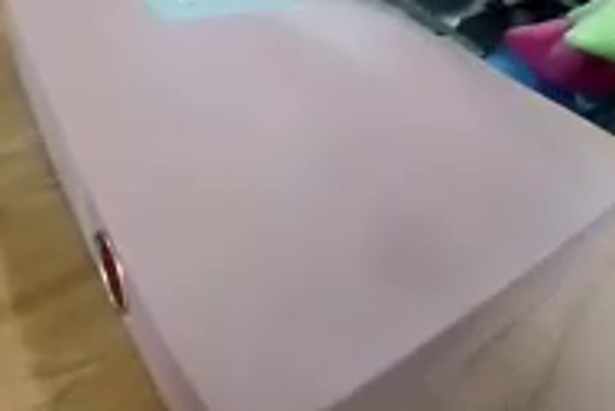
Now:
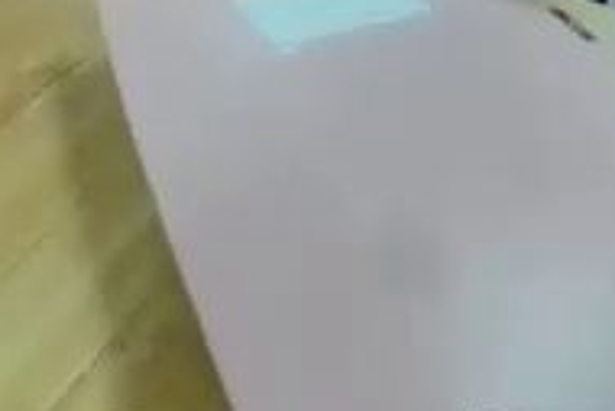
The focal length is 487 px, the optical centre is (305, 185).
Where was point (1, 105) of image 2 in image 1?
out of view
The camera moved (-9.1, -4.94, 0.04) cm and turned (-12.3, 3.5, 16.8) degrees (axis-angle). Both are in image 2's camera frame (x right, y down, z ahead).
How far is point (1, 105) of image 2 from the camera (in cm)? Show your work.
In image 1: out of view, so can't triangulate
Depth ~ 28.7 cm
